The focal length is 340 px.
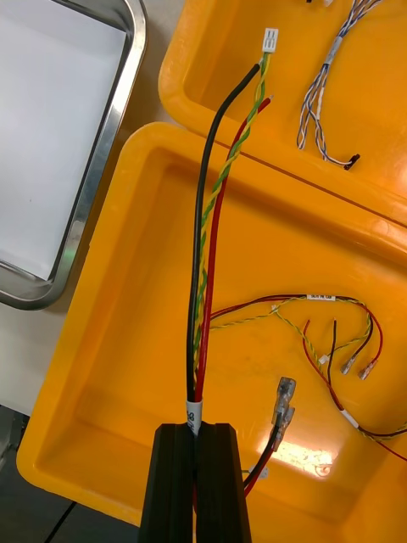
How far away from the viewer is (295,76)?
9.94 inches

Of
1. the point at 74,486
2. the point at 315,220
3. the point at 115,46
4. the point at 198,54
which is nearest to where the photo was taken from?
the point at 198,54

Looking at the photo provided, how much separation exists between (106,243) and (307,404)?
0.237 m

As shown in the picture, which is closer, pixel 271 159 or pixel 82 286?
pixel 271 159

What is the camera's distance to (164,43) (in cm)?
25.5

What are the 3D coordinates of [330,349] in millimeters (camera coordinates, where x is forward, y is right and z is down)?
(299, 120, 70)

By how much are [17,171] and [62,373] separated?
0.562 ft

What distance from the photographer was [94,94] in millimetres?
262

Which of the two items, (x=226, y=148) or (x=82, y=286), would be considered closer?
(x=226, y=148)

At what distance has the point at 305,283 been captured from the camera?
0.288m

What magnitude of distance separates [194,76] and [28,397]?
331 millimetres

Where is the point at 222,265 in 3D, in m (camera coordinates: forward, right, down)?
(0.289, 0.023, -0.005)

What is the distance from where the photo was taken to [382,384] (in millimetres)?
305

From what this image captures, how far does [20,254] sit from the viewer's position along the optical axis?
297mm

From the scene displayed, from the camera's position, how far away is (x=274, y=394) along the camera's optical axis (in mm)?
314

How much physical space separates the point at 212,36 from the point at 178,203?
119 mm

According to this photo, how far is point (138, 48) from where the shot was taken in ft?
0.746
